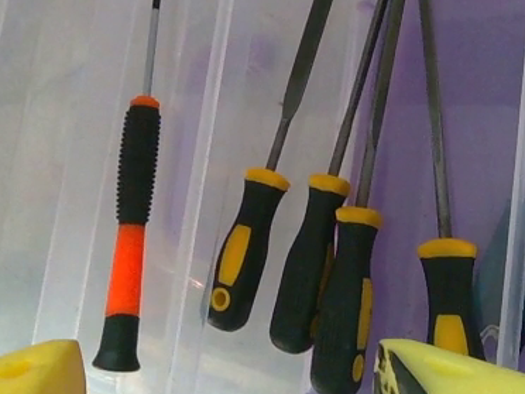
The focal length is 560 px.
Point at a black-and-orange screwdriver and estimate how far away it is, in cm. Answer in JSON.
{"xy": [117, 355], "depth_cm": 18.3}
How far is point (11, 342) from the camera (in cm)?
38.5
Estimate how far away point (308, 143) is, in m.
0.208
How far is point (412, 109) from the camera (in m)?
0.263
